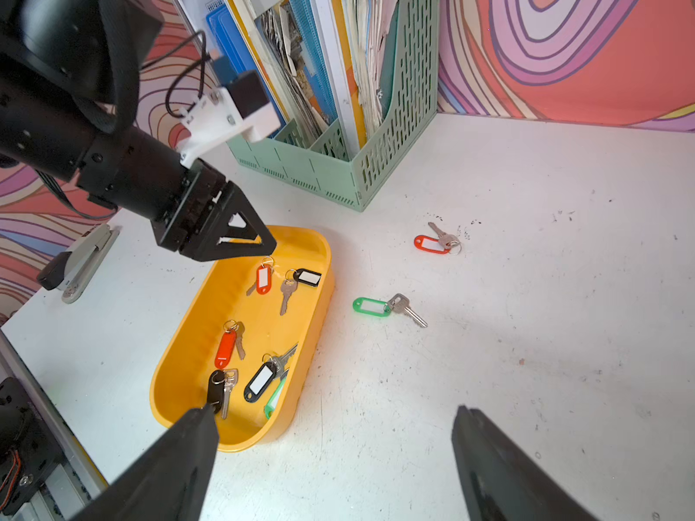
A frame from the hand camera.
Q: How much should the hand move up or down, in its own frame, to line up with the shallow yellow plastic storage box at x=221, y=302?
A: Shift 145 millimeters down.
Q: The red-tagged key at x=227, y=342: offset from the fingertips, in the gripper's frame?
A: It's 154 millimeters to the left, 183 millimeters down and 244 millimeters forward.
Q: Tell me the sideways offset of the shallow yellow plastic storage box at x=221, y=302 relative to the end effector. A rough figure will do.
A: That's 168 millimeters to the left.
